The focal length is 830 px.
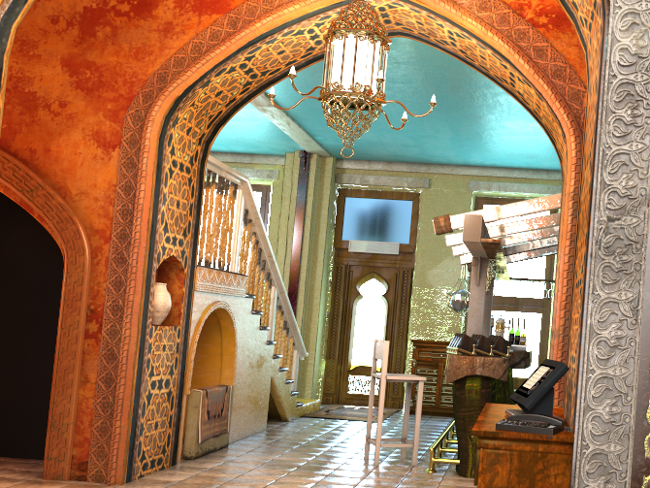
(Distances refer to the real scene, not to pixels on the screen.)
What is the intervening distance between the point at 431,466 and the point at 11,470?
3.86 meters

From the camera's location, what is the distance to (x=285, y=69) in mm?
8469

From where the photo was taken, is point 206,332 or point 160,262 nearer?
point 160,262

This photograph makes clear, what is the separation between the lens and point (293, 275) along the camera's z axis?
14.7m

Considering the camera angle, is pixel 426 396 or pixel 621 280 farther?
pixel 426 396

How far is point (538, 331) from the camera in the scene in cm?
1425

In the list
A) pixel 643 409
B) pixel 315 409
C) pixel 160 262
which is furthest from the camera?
pixel 315 409

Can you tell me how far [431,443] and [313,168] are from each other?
607cm

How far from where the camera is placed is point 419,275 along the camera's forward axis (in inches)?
582

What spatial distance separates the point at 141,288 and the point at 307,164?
763cm

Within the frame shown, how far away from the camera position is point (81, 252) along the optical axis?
25.1 ft

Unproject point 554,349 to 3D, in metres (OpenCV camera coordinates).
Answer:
(1.90, 0.87, 6.62)

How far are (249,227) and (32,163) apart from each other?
305 centimetres

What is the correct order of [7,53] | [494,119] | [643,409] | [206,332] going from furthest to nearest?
[494,119], [206,332], [7,53], [643,409]

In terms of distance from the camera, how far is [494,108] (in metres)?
10.8

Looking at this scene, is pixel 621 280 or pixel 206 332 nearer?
pixel 621 280

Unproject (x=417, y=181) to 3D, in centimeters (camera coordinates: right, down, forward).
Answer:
(164, -112, 1492)

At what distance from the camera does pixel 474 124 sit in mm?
11793

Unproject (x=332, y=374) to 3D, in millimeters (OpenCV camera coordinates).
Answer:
(177, 2377, 15118)

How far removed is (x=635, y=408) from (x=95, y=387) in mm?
5302

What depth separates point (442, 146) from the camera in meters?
13.4

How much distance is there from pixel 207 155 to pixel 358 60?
297 centimetres

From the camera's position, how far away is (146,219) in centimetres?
758
